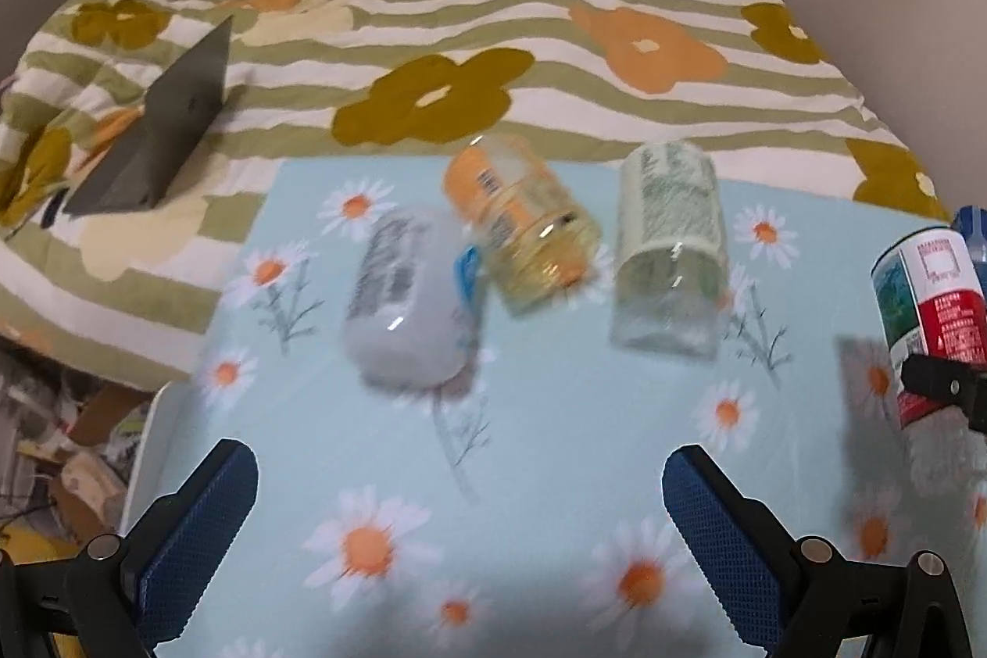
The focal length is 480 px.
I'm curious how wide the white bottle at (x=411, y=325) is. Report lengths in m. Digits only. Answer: 0.059
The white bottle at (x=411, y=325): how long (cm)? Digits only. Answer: 9.1
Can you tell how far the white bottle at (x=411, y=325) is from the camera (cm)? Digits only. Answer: 20.8
